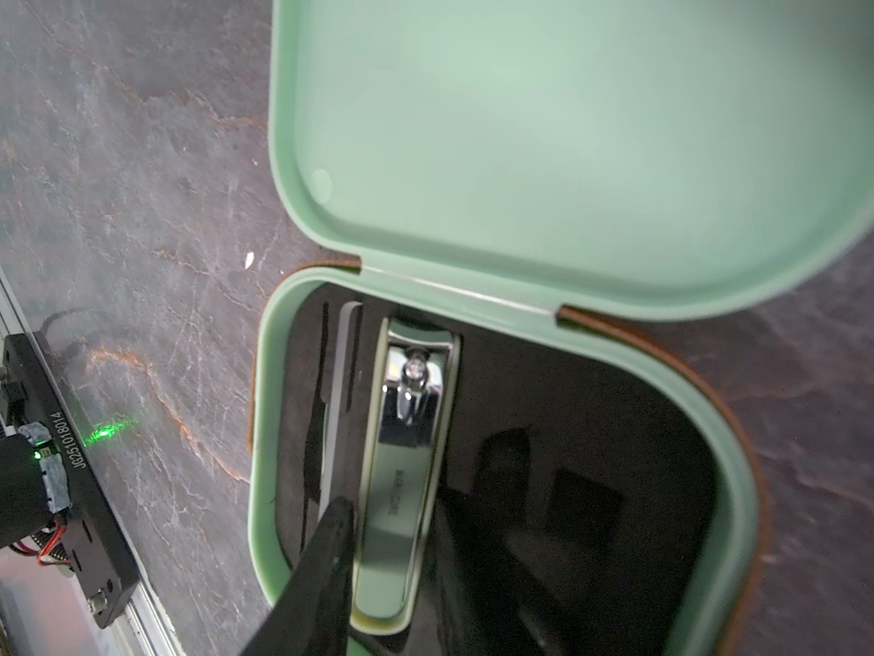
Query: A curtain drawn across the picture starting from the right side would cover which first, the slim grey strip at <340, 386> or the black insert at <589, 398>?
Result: the black insert
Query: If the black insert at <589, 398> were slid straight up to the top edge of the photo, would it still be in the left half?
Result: no
